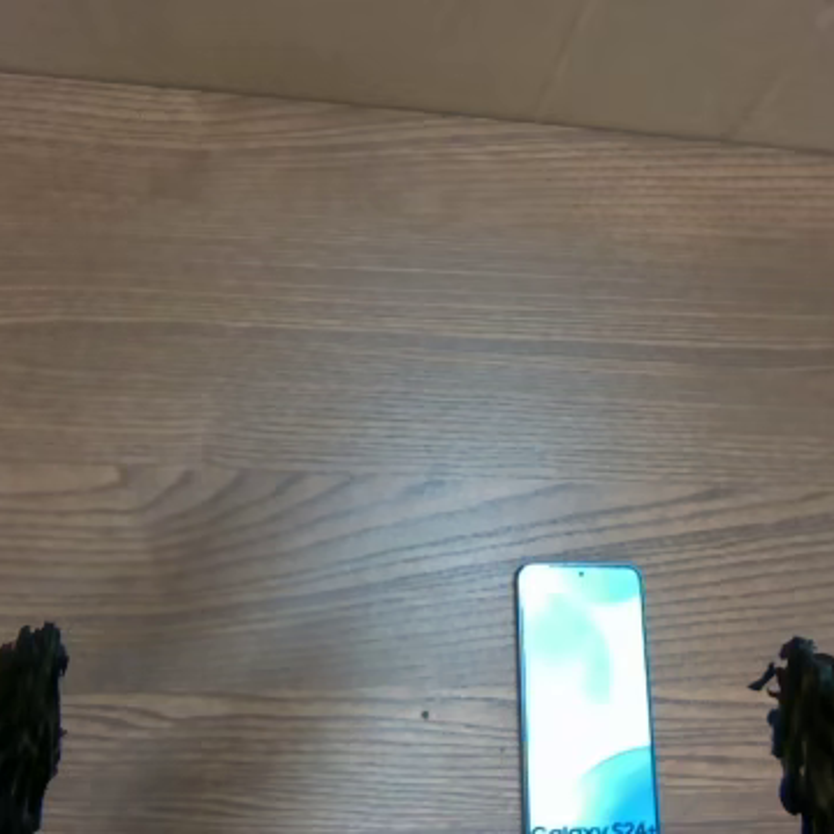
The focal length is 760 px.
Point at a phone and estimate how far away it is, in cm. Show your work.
Position in the image: (580, 601)
Edge pixels: (520, 701), (649, 696)
Size in pixels = sqrt((649 - 520)**2 + (701 - 696)**2) = 129 px
Physical size ~ 7.5 cm
Depth = focal length * physical size / size in pixels = 760 * 7.5 / 129 = 44.2 cm
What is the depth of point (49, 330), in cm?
44.3
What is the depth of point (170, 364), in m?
0.45
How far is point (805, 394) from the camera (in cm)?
50.3
